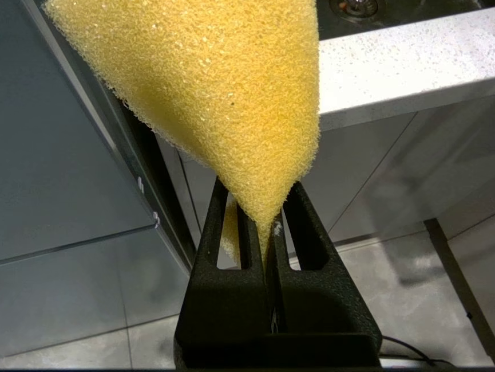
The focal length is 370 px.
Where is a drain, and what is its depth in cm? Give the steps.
Position in the image: (357, 3)
Opposite edges: (331, 3), (383, 3)
Size in pixels = 383 − 331 = 52 px
Physical size ≈ 11.0 cm
Depth = focal length × physical size / size in pixels = 370 × 11.0 / 52 = 78.3 cm
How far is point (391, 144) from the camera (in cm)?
52.2
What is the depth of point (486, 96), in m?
0.46
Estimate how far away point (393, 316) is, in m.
1.07
